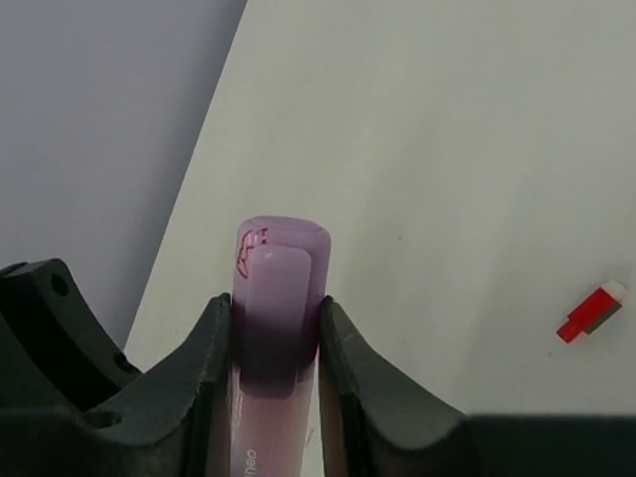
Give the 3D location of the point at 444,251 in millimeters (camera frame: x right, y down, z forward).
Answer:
(84, 9, 382)

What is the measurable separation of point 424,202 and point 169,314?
29.4 cm

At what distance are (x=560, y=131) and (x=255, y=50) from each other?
0.357 m

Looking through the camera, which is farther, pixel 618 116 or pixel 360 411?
pixel 618 116

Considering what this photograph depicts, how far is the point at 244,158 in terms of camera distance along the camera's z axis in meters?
0.559

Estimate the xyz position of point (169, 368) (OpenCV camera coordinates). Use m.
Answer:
(-0.026, 0.023, 0.096)

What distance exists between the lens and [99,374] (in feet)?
0.532

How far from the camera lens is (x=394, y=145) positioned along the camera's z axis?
0.438m

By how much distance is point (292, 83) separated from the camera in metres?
0.545

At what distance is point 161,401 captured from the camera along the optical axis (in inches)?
3.18

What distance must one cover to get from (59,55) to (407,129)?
1.171 ft

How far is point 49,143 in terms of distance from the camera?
54.9 centimetres

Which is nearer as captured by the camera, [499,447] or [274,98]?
[499,447]

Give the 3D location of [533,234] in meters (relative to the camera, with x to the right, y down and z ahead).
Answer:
(0.130, -0.003, 0.347)

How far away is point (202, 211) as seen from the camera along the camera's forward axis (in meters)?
0.580

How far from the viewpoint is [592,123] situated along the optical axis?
344 millimetres

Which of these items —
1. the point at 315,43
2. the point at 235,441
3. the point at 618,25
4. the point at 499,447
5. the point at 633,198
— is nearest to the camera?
the point at 499,447

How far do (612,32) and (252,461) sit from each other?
0.340m

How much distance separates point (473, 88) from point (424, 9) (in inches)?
3.87

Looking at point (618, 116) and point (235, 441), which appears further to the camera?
point (618, 116)

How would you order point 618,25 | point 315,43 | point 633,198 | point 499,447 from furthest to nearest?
point 315,43
point 618,25
point 633,198
point 499,447

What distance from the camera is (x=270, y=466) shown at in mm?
151

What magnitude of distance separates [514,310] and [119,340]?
1.505 ft
